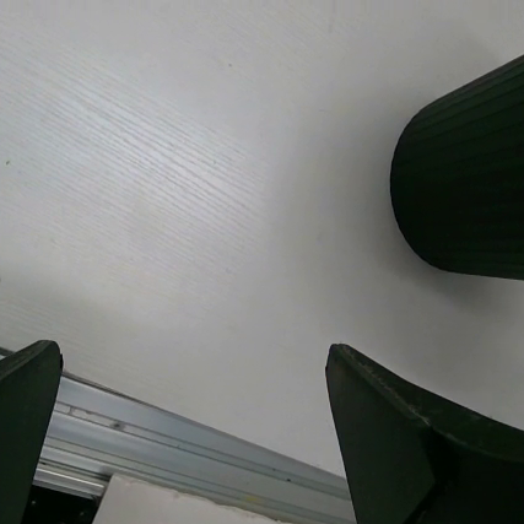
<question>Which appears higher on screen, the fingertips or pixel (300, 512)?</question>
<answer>In the photo, the fingertips appear higher than pixel (300, 512).</answer>
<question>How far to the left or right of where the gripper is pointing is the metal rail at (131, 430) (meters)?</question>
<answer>0.060 meters left to line up with the metal rail at (131, 430).</answer>
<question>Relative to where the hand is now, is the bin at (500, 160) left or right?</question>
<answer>right</answer>
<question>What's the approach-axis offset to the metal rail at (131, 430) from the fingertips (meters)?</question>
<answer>About 0.090 meters, forward only.</answer>
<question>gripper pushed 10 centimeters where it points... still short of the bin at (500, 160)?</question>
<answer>Yes</answer>
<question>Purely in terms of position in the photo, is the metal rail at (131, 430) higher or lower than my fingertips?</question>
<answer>The metal rail at (131, 430) is lower in the photo.</answer>
